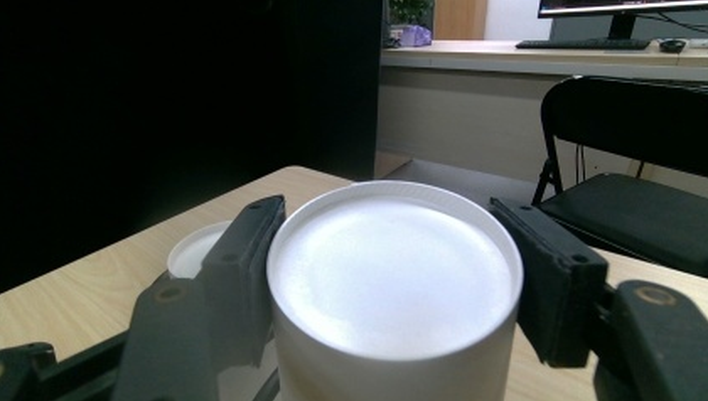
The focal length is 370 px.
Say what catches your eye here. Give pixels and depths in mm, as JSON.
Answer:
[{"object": "topmost upturned cup", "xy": [393, 283], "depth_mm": 78}]

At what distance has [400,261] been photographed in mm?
83

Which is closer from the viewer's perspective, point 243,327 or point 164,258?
point 243,327

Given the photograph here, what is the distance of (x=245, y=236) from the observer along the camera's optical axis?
0.080m

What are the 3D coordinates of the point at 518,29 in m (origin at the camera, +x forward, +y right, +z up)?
(3.656, 1.648, 1.718)

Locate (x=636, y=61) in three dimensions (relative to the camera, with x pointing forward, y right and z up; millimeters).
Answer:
(1158, 898, 443)

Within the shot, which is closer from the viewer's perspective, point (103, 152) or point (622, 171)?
point (103, 152)

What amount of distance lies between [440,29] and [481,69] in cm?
317.8

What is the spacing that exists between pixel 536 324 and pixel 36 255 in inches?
49.24

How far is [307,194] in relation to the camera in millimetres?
572

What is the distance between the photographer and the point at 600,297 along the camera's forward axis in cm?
6.8

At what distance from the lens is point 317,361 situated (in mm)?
67

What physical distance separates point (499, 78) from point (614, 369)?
1.539 m

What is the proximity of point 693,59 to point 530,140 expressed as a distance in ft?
1.672

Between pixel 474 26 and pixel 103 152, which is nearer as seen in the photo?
pixel 103 152

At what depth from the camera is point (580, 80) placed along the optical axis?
76.5 centimetres

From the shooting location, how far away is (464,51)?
148.5 centimetres

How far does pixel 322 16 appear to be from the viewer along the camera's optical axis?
1.270 metres
